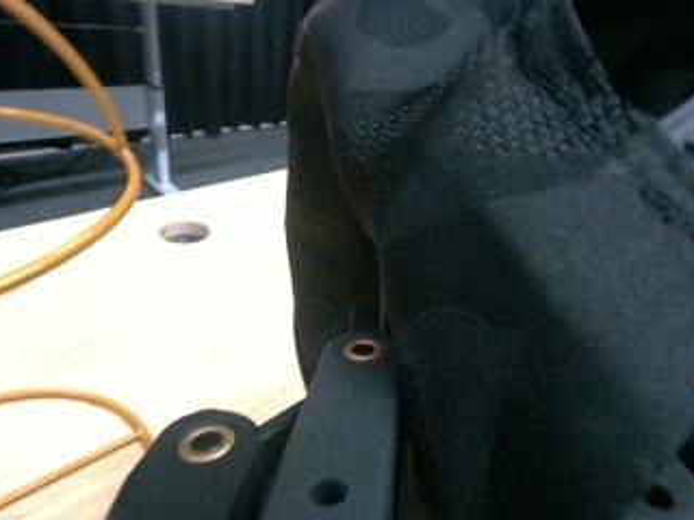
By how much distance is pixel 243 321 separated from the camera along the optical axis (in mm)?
394

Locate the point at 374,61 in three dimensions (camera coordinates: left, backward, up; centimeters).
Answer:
(-0.5, -8.0, 3.4)

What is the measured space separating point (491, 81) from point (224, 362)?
12.64 inches

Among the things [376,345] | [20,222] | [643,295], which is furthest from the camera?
[20,222]

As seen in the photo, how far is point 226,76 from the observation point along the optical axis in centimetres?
235.2

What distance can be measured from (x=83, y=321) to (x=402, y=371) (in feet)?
1.202

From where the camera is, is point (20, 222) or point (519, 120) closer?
point (519, 120)

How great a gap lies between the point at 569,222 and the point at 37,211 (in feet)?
6.419

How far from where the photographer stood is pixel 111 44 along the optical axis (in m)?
1.793

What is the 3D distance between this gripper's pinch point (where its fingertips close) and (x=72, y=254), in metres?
0.097

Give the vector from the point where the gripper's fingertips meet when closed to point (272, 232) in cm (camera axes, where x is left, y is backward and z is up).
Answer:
(9.9, -41.1, 3.7)

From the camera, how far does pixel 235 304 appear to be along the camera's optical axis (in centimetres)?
41.3

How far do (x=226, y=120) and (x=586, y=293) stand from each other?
2614 mm

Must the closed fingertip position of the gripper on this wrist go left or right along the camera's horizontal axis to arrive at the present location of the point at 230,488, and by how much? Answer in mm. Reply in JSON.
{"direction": "left", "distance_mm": 32}

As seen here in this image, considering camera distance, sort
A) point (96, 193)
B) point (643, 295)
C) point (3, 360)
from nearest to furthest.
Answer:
point (643, 295), point (3, 360), point (96, 193)

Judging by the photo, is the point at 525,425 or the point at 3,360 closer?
the point at 525,425

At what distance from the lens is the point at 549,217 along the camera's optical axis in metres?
0.061

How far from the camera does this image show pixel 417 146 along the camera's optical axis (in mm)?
73

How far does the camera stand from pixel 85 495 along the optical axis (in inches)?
10.29

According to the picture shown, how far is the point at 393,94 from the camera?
78 mm

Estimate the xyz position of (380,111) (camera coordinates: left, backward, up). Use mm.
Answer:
(-6, -78, 25)

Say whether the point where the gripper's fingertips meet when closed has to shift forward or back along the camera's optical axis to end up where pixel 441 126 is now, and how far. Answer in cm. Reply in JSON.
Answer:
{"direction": "back", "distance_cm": 4.1}

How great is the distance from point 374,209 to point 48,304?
0.394m

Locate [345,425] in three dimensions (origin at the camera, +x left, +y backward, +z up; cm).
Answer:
(0.0, -6.5, -2.3)

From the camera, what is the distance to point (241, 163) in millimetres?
2237
